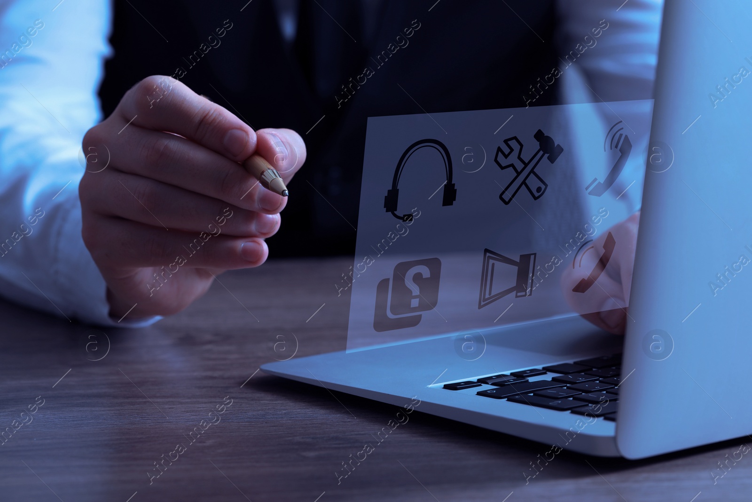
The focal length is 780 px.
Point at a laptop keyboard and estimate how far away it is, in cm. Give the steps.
Pixel: (558, 387)
Edge pixels: (443, 387), (618, 387)
Span in the image = 618 - 443 = 175 px
True span ≈ 10.5 cm
Distance from the camera = focal length × true span / span in the image = 780 × 10.5 / 175 = 46.8 cm
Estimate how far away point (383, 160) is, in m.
0.52
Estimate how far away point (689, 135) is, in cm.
39.6
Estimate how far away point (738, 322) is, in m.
0.42
